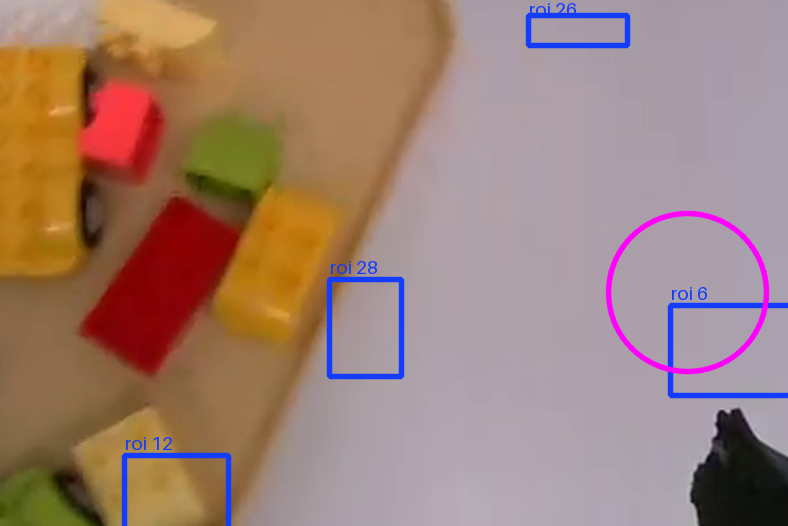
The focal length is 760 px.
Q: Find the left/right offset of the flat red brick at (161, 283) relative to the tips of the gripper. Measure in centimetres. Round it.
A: Left by 6 centimeters
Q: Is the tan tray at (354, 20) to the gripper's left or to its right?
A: Right
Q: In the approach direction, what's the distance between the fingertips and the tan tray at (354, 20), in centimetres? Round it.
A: 27 centimeters
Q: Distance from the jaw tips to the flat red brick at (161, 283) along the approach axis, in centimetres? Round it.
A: 18 centimeters
